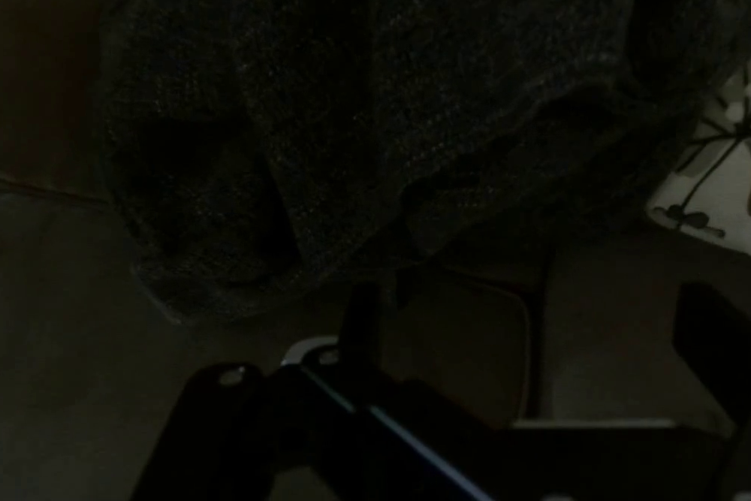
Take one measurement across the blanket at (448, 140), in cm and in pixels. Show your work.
Actual size: about 33.4 cm
Edges: (103, 140), (685, 140)
Size in pixels = 685 - 103 = 582 px
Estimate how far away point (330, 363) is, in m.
0.113
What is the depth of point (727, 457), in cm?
7.8
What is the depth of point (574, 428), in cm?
9.8
